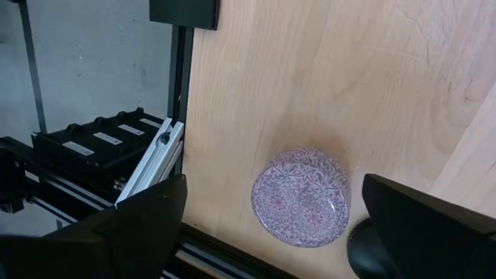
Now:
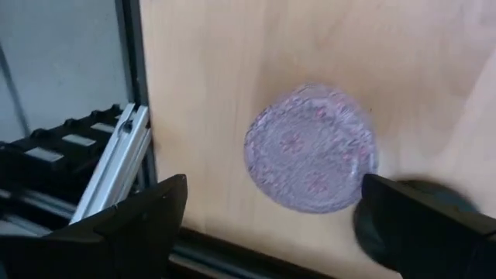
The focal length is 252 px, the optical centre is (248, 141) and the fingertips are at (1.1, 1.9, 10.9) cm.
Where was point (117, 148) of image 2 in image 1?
[154, 154]
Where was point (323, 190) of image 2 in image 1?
[318, 223]
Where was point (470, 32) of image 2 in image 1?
[454, 107]
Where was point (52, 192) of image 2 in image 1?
[79, 182]
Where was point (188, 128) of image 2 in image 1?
[216, 145]
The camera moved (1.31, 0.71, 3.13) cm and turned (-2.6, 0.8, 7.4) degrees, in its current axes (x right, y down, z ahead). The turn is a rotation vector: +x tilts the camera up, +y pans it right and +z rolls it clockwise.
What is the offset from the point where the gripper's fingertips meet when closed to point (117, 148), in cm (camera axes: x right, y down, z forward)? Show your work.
Match in image 1: (154, 154)
Lens distortion: small
Without the rotation = (154, 154) rotated by (2.6, -0.8, -7.4) degrees = (152, 155)
Shift in x = 152 - 117 = 35 px
Pixels from centre = 152 - 248 = -96 px
Depth = (focal length * move right - pixels from centre * move ahead) / shift = (252 * 1.31 - (-96) * 3.13) / 35 = (330.12 - (-300.48)) / 35 = 630.6 / 35 = 18.0 cm
Right of the camera = (x - centre x) * depth / focal length = (117 - 248) * 18.0 / 252 = -9.4 cm
Down from the camera = (y - centre y) * depth / focal length = (148 - 141) * 18.0 / 252 = 0.5 cm
From the fingertips = (right, down, depth) - fingertips = (-9.4, 0.5, 18.0) - (1.1, 1.9, 10.9) = (-10.5, -1.4, 7.1) cm
Between the fingers? no
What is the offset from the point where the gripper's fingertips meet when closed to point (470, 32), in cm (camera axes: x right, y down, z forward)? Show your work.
Match in image 1: (454, 107)
Lens distortion: small
Without the rotation = (454, 107) rotated by (2.6, -0.8, -7.4) degrees = (443, 70)
Shift in y = 70 - 32 = 38 px
Pixels from centre = 70 - 141 = -71 px
Depth = (focal length * move down - pixels from centre * move ahead) / shift = (252 * 0.71 - (-71) * 3.13) / 38 = (178.92 - (-222.23)) / 38 = 401.15 / 38 = 10.6 cm
Right of the camera = (x - centre x) * depth / focal length = (470 - 248) * 10.6 / 252 = 9.3 cm
Down from the camera = (y - centre y) * depth / focal length = (32 - 141) * 10.6 / 252 = -4.6 cm
From the fingertips = (right, down, depth) - fingertips = (9.3, -4.6, 10.6) - (1.1, 1.9, 10.9) = (8.2, -6.5, -0.3) cm
Between the fingers? no
